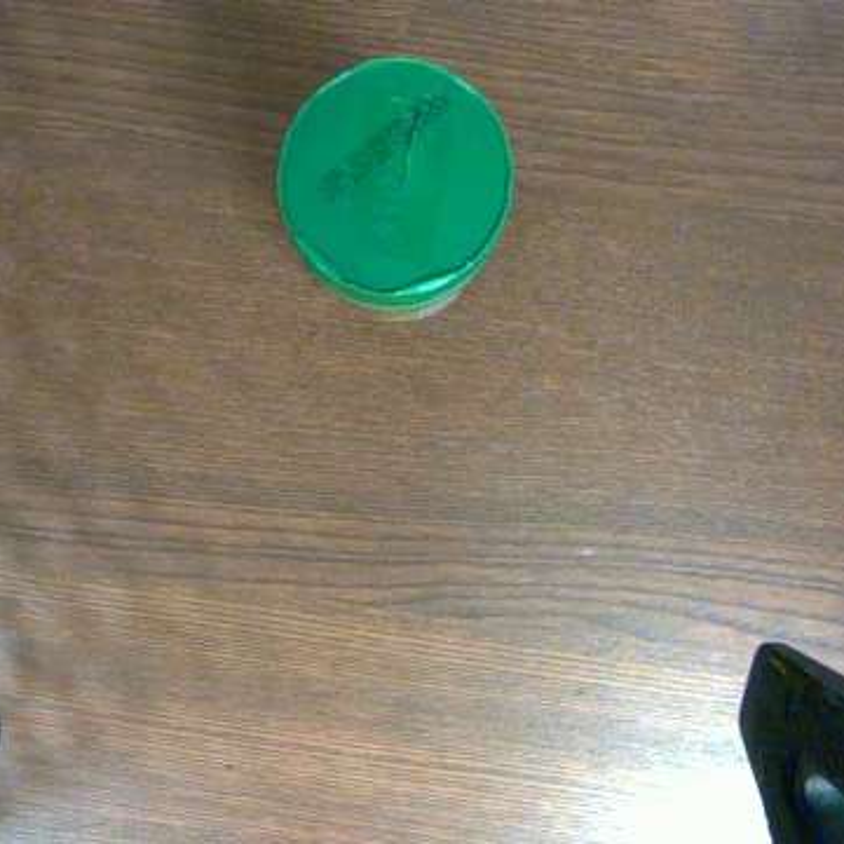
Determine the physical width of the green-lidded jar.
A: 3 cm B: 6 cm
B
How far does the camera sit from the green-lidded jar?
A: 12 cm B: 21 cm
B
